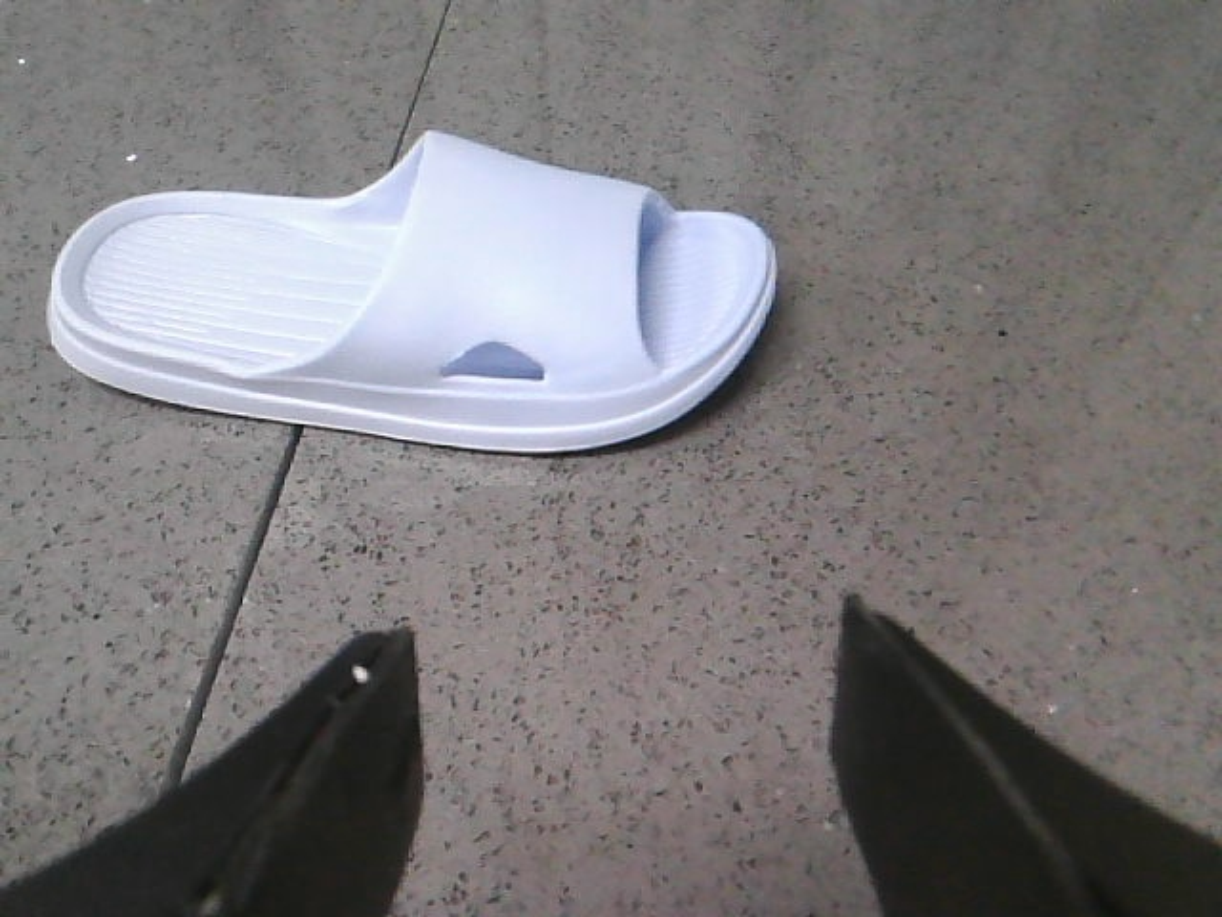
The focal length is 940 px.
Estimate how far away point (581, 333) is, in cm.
28.5
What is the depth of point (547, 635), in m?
0.258
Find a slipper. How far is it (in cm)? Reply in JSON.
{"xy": [489, 300], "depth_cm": 28.1}
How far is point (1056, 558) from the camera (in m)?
0.275
